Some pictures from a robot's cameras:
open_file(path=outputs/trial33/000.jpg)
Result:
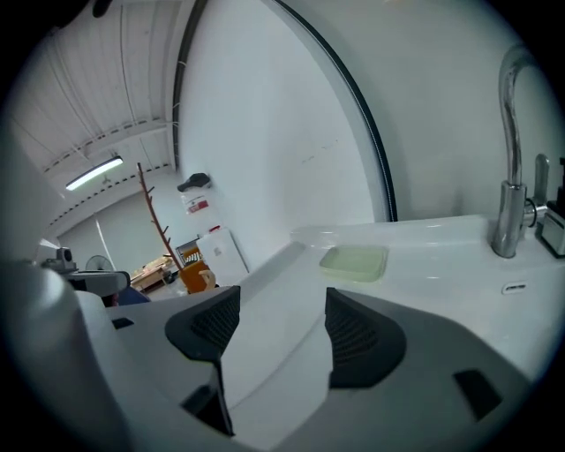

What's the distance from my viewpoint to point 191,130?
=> 106 cm.
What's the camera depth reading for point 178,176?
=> 318 cm.
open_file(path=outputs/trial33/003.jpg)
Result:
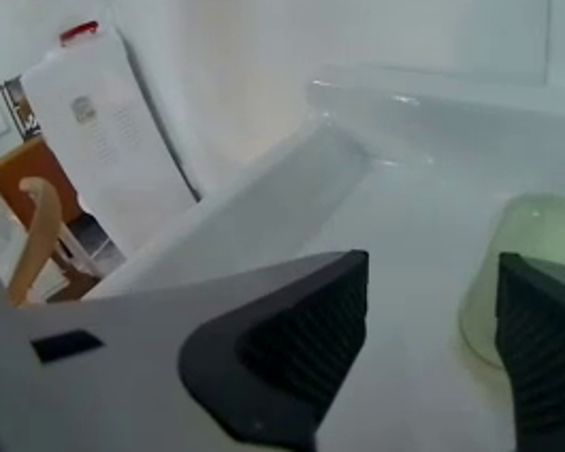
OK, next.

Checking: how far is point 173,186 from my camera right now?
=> 107 cm.
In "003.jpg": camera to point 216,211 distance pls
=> 19 cm.
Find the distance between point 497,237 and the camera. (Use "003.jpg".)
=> 13 cm.
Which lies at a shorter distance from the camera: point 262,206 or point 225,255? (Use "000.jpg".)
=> Point 262,206.
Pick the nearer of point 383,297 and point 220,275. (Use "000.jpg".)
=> Point 383,297.
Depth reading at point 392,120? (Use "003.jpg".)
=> 18 cm.
